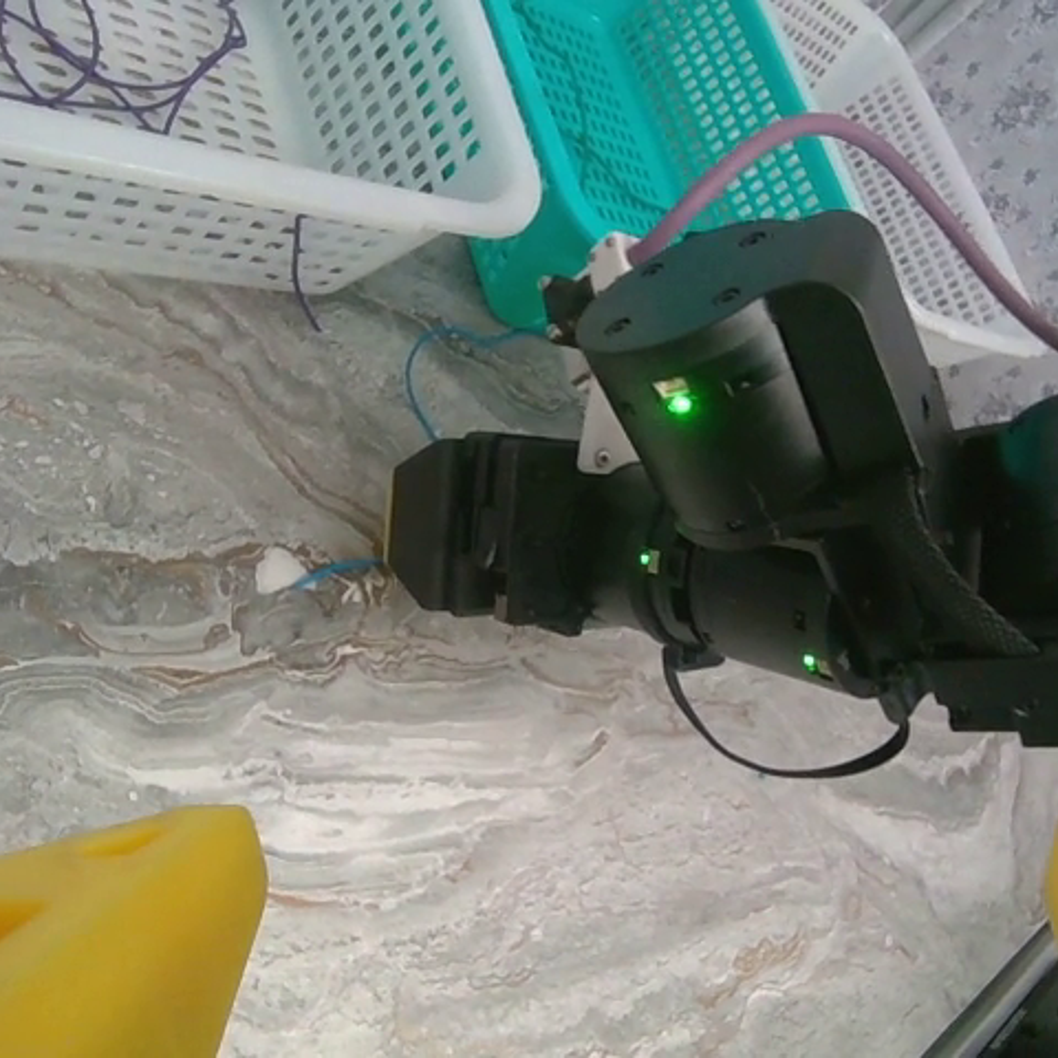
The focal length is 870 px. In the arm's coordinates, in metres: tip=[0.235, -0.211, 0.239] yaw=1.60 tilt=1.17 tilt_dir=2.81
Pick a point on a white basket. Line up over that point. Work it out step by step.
White basket: pixel (362, 120)
Going straight down, the gripper lands at: (133, 1000)
Error right in the image ≈ -0.024 m (measured in the arm's xy plane; from this camera angle, the point appears right of the landing spot)
Error up in the image ≈ 0.332 m
Image right, in the arm's axes = (cos(yaw), sin(yaw)) = (cos(1.60), sin(1.60)) = (-0.029, 1.000)
Image up, in the arm's axes = (-sin(yaw), cos(yaw)) = (-1.000, -0.029)
Move = error right · image right + error up · image up = -0.024 · (-0.029, 1.000) + 0.332 · (-1.000, -0.029) = (-0.331, -0.034) m
Target = tip + move = (0.235, -0.211) + (-0.331, -0.034) = (-0.096, -0.245) m
Distance to move = √((-0.331)² + (-0.034)²) = 0.333 m
Already lined up (within 0.02 m)? 0.333 ≥ 0.02, so no
